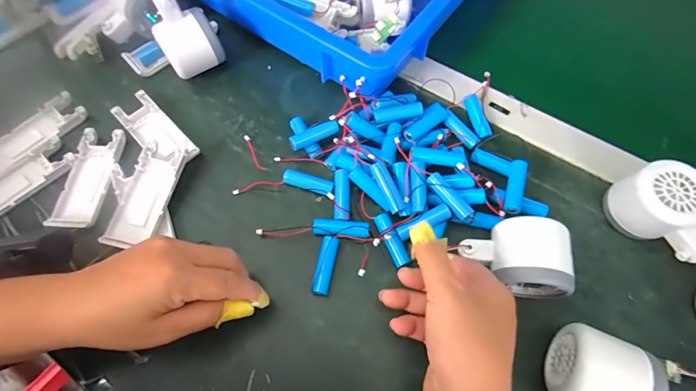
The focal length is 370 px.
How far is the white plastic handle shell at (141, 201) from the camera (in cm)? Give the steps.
Opposite edges: (156, 141), (118, 247)
Real span ≈ 10.5 cm
Span in the image = sqrt((156 - 118)^2 + (247 - 141)^2) = 113 px
Depth = focal length * real span / span in the image = 370 * 10.5 / 113 = 34.4 cm
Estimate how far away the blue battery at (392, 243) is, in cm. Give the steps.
Opposite edges: (379, 213), (405, 265)
Real span ≈ 5.1 cm
Span in the image = sqrt((405 - 379)^2 + (265 - 213)^2) = 58 px
Depth = focal length * real span / span in the image = 370 * 5.1 / 58 = 32.5 cm
